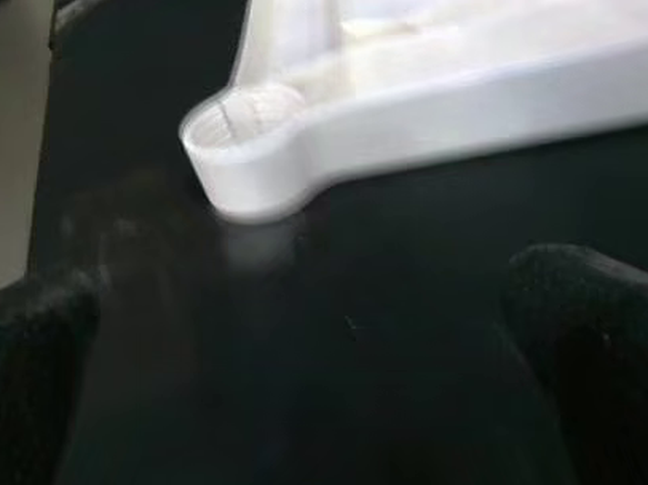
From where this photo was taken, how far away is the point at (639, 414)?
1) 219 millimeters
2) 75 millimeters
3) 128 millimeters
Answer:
2
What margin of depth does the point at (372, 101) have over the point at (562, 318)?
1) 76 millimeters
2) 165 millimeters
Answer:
2
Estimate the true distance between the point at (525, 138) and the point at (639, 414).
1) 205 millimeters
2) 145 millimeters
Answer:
1
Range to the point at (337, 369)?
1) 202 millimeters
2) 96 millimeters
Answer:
1
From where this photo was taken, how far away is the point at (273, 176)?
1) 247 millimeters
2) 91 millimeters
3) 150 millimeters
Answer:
1
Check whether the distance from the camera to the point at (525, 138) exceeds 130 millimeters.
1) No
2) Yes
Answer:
2
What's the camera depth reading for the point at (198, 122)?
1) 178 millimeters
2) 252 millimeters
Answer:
2
